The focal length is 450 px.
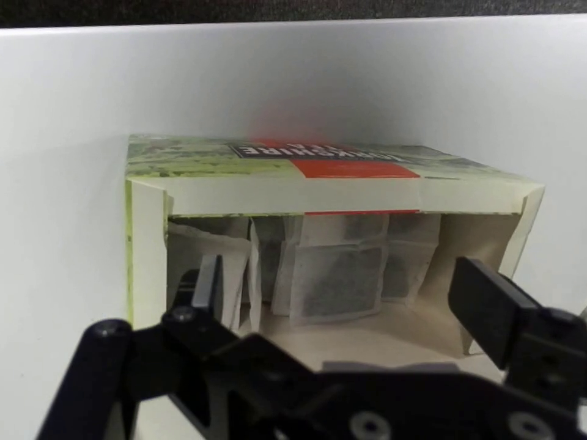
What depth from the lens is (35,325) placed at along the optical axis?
334 millimetres

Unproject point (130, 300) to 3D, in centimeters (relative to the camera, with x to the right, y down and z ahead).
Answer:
(-8.0, 4.0, 21.4)

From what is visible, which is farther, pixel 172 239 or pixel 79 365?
pixel 172 239

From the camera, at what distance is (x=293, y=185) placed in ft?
0.716

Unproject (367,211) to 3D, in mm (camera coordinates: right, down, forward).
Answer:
(38, -4, 237)

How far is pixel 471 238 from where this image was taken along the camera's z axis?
1.019 ft

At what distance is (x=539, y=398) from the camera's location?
0.088 metres

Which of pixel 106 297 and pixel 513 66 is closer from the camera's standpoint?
pixel 106 297

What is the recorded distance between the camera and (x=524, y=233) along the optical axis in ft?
0.880

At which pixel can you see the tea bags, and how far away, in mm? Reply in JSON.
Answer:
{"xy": [337, 284], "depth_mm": 329}

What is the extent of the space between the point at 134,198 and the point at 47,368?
0.238m

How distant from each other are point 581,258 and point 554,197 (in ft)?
0.330

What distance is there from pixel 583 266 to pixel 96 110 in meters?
0.530

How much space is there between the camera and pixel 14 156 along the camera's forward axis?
11.51 inches

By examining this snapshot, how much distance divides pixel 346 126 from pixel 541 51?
0.616ft

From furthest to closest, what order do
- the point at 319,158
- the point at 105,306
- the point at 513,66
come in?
the point at 513,66 → the point at 105,306 → the point at 319,158

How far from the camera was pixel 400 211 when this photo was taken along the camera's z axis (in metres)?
0.244

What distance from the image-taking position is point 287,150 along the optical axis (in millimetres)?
286
